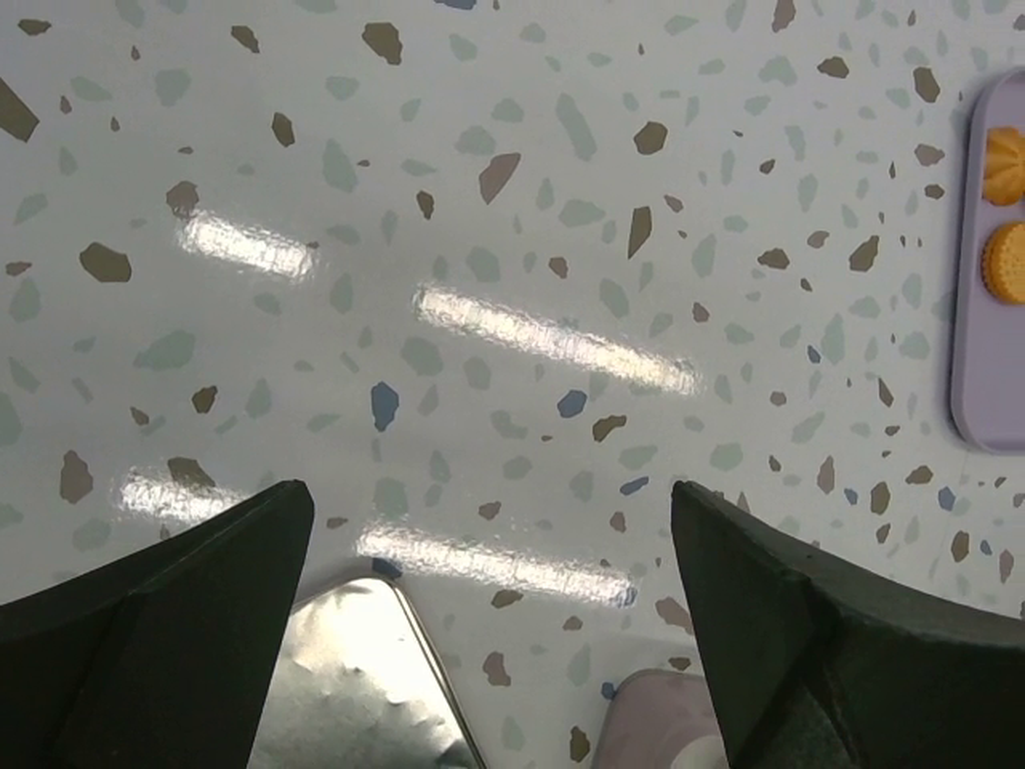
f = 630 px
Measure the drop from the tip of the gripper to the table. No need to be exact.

0.14 m.

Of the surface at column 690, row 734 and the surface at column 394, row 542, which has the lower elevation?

The surface at column 394, row 542.

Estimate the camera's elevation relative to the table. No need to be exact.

0.28 m.

